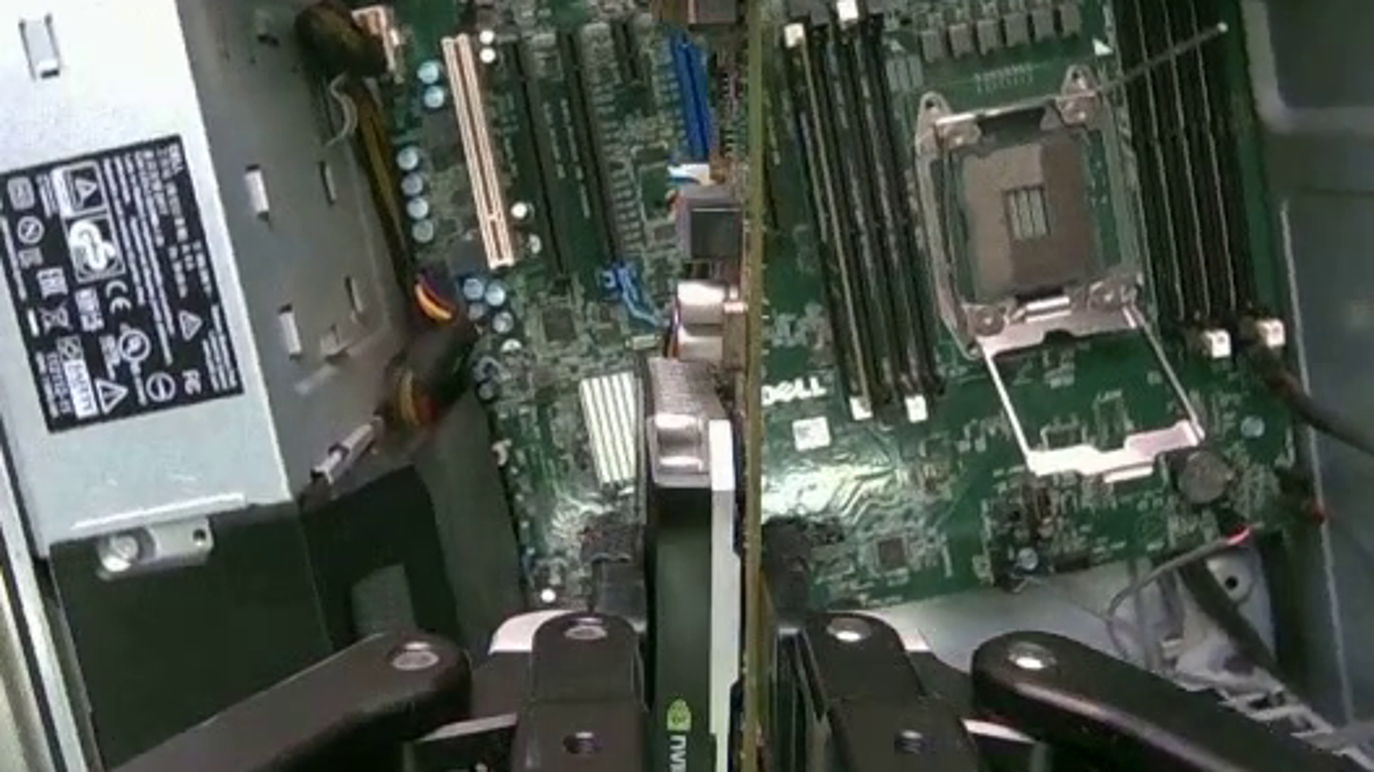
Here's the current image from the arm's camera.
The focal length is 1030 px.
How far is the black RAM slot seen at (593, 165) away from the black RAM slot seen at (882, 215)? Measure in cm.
11.1
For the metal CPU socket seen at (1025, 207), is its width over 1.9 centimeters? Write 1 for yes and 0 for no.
1
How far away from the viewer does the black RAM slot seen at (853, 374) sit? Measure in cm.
39.0
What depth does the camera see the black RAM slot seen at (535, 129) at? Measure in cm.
38.4
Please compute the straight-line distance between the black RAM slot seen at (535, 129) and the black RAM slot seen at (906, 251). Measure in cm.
14.6
